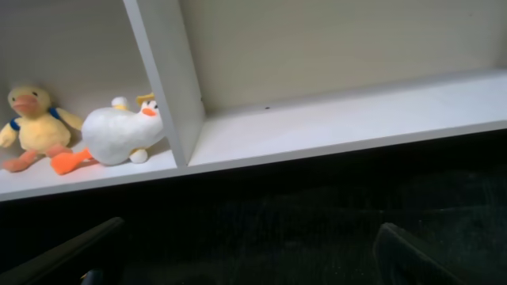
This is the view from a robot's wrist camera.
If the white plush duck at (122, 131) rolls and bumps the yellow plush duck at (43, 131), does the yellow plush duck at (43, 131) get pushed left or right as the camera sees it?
left
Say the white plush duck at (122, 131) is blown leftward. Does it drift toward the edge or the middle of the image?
the edge
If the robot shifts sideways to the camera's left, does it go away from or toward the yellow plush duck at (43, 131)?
toward
